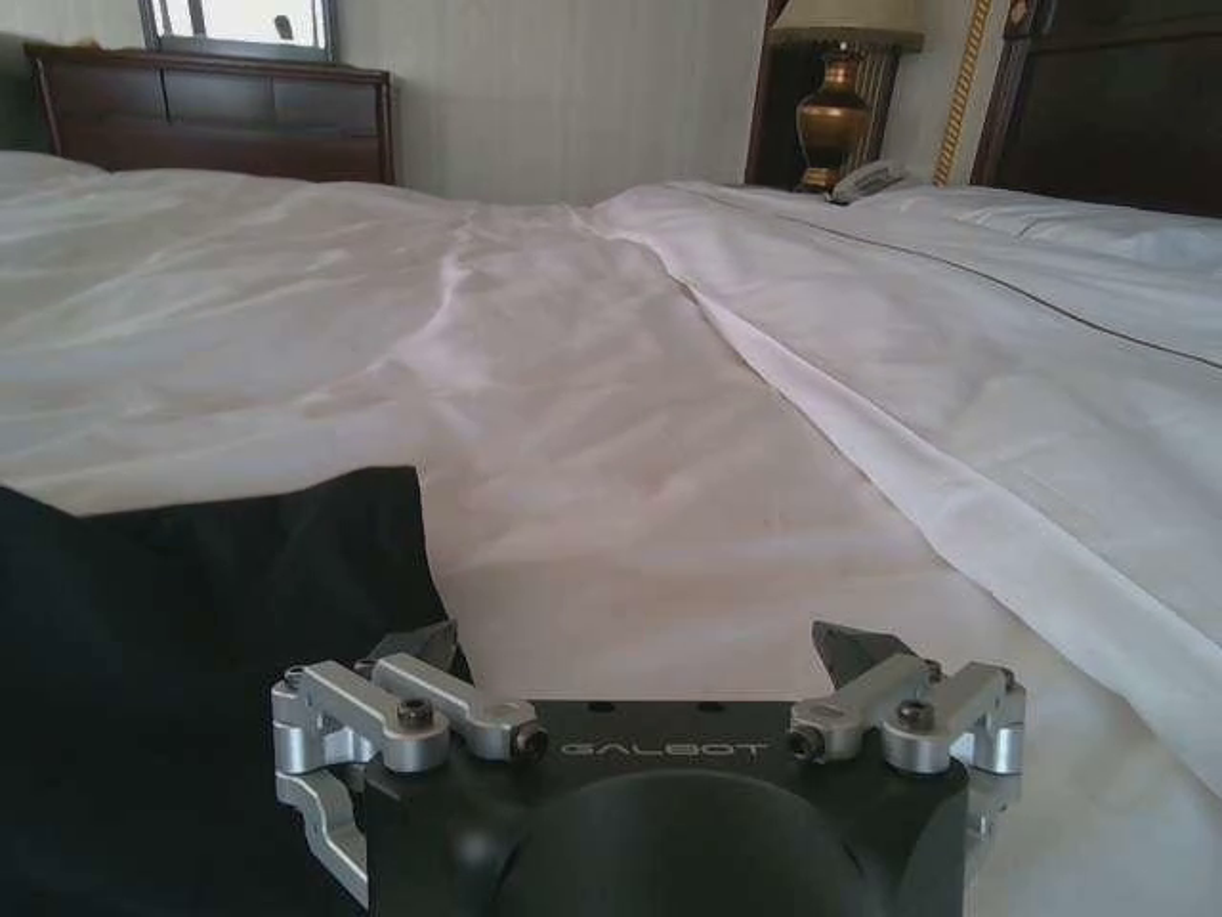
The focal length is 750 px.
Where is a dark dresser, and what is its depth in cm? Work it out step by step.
Position in the image: (125, 109)
Edge pixels: (43, 105), (392, 125)
Span in the image = sqrt((392 - 43)^2 + (125 - 105)^2) = 350 px
Real span ≈ 114.5 cm
Distance = focal length * real span / span in the image = 750 * 114.5 / 350 = 245.4 cm
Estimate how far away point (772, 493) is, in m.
0.347
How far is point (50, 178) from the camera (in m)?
1.214
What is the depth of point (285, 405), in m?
0.425
